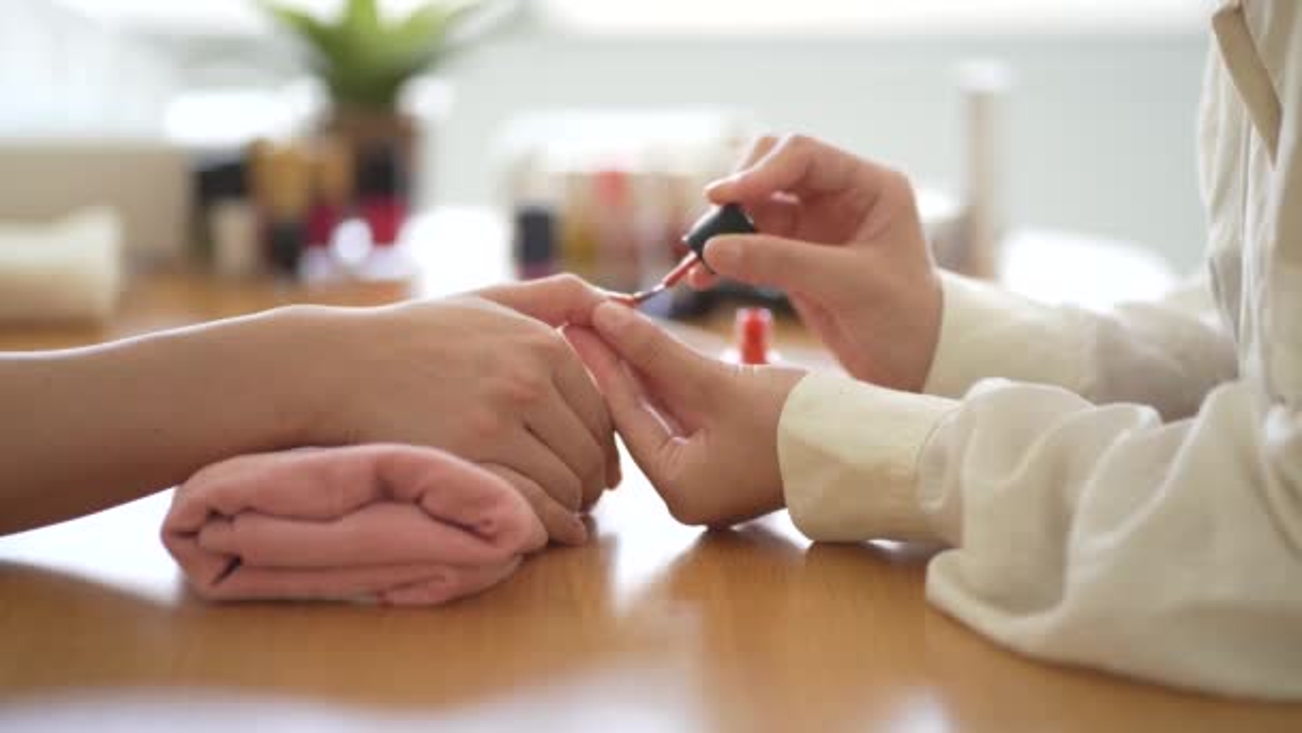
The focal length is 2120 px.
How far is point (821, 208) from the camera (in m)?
1.06
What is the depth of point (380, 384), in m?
0.91
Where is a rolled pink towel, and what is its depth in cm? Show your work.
Pixel: (347, 528)
Edge pixels: (163, 528), (540, 524)
Span in the image = sqrt((540 - 163)^2 + (528 - 524)^2) = 377 px
Real span: about 15.3 cm
Distance = focal length * real span / span in the image = 2120 * 15.3 / 377 = 86.0 cm
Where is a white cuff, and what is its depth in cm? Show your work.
Pixel: (855, 459)
Edge pixels: (836, 376), (870, 539)
Span in the image = sqrt((870 - 836)^2 + (539 - 376)^2) = 167 px
Real span: about 7.1 cm
Distance = focal length * real span / span in the image = 2120 * 7.1 / 167 = 90.1 cm
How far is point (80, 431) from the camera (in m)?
0.89
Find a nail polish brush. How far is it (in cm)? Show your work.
Pixel: (697, 245)
Edge pixels: (628, 305), (742, 211)
Span in the image = sqrt((742 - 628)^2 + (305 - 211)^2) = 148 px
Real span: about 7.1 cm
Distance = focal length * real span / span in the image = 2120 * 7.1 / 148 = 101.7 cm
